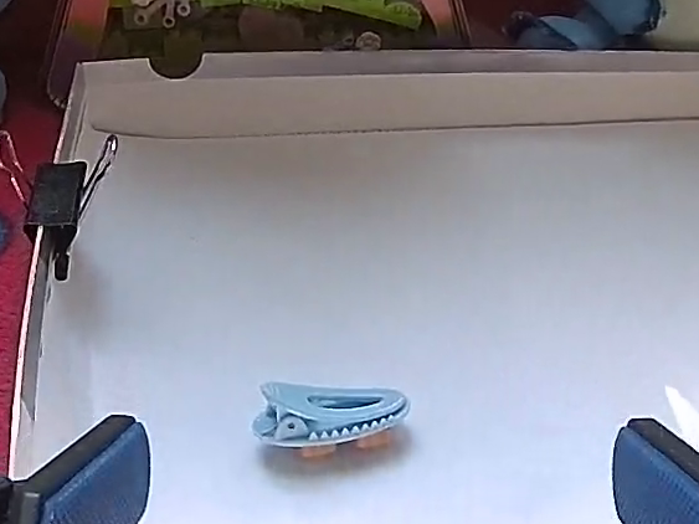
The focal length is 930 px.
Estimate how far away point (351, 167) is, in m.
0.339
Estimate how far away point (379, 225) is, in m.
0.312
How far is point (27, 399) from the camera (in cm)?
19.4
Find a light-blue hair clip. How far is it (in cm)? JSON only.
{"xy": [327, 416], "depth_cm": 22.2}
